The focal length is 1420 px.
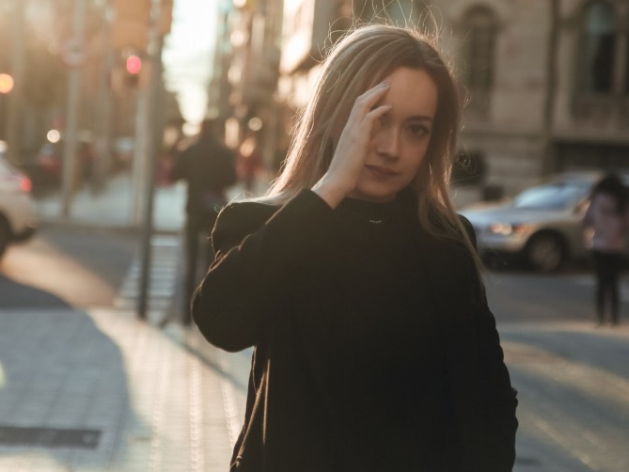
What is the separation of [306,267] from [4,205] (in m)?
16.3

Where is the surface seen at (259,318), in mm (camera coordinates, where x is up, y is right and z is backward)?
(-142, -94, -2447)

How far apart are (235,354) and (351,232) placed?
868 cm

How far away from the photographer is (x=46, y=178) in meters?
44.4

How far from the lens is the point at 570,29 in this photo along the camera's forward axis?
3943 centimetres

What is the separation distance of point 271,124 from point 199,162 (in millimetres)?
57275

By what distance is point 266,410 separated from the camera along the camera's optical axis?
2432 mm

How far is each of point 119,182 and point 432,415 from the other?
2470 inches

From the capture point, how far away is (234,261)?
7.98 feet

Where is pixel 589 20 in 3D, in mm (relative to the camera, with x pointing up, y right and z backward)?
(6064, 7716, -39710)

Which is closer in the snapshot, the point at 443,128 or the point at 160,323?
the point at 443,128

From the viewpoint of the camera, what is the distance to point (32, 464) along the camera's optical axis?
659 cm

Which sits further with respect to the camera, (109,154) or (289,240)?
(109,154)

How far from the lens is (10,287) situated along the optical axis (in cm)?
1597

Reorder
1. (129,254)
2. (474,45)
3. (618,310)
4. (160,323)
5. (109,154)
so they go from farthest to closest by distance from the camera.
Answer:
(109,154) > (474,45) > (129,254) > (618,310) > (160,323)

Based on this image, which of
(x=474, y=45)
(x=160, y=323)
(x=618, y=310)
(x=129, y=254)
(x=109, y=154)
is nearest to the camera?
(x=160, y=323)

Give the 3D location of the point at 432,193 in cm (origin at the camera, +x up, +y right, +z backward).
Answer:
(8, 23, -269)

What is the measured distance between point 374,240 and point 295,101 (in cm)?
5294

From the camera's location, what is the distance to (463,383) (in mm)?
2484

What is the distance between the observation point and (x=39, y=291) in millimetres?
15656

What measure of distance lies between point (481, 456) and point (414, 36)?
31.1 inches

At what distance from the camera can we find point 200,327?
99.0 inches

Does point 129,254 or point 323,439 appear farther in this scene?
point 129,254
